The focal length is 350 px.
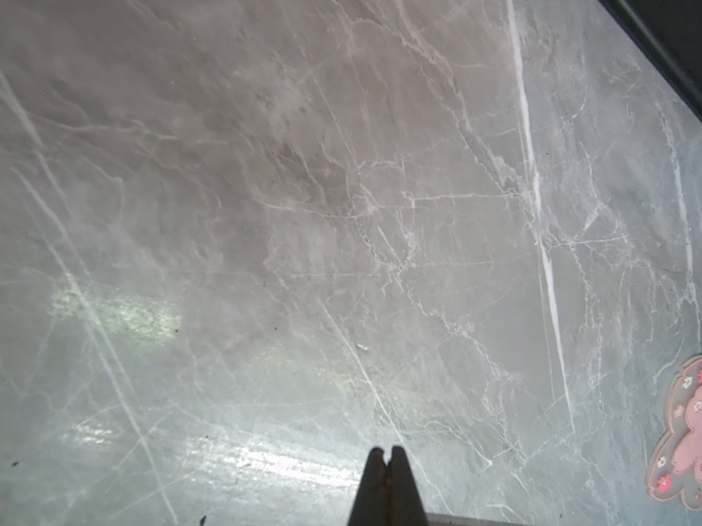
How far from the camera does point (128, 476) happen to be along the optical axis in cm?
15.2

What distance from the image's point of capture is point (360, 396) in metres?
0.174

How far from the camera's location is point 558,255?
0.194 meters

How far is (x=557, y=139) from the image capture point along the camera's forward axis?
0.181 metres

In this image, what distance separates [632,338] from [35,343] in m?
0.323

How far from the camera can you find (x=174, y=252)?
14.3 centimetres

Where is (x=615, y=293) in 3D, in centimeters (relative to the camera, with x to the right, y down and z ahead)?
(17.6, 1.9, 21.2)

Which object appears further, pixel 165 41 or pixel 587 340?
pixel 587 340

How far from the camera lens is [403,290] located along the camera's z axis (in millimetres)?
171

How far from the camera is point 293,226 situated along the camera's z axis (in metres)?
0.152

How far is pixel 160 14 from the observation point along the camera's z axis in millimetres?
129

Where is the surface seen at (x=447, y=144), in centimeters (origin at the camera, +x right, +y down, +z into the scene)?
(4.7, -5.3, 16.5)

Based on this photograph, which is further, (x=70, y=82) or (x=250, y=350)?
(x=250, y=350)

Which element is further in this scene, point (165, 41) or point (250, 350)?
point (250, 350)

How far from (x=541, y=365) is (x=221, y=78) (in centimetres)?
21.9

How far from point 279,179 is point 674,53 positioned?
0.232m

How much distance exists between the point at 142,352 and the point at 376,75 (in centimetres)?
14.3

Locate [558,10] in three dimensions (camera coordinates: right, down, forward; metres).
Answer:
(0.106, -0.120, 0.168)

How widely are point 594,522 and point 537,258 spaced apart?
21.5cm

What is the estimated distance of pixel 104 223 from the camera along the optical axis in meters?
0.136

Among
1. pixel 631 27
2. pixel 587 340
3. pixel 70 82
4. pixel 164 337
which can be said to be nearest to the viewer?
pixel 70 82

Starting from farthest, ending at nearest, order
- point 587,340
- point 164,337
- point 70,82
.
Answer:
point 587,340 → point 164,337 → point 70,82

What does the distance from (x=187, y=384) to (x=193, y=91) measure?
0.354ft
